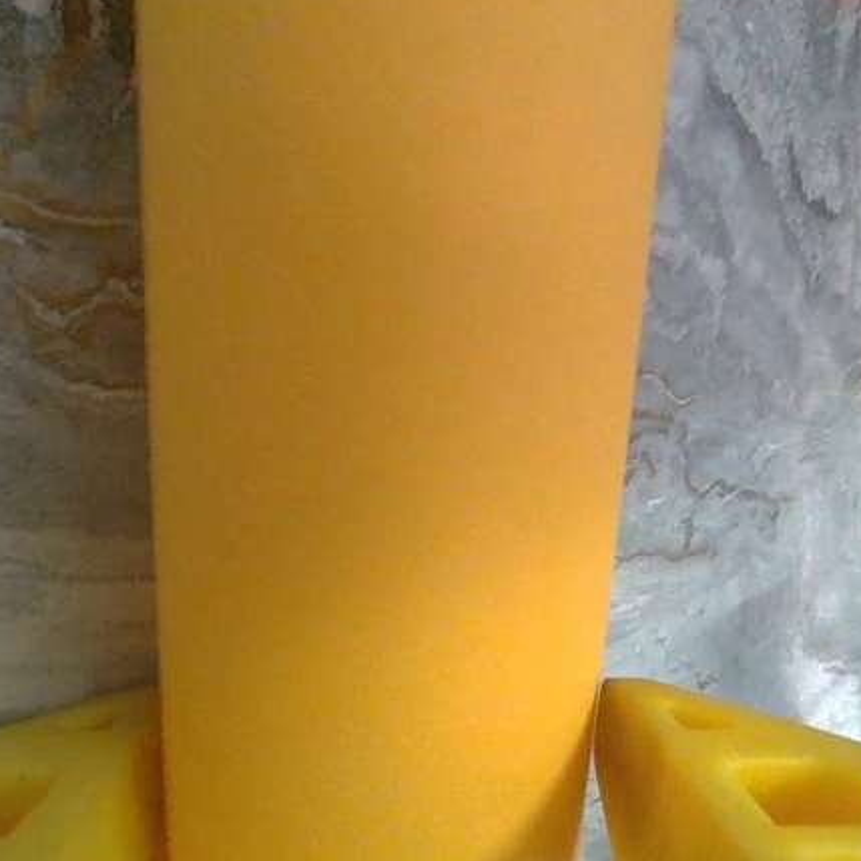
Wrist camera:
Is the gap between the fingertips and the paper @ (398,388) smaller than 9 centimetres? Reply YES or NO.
YES
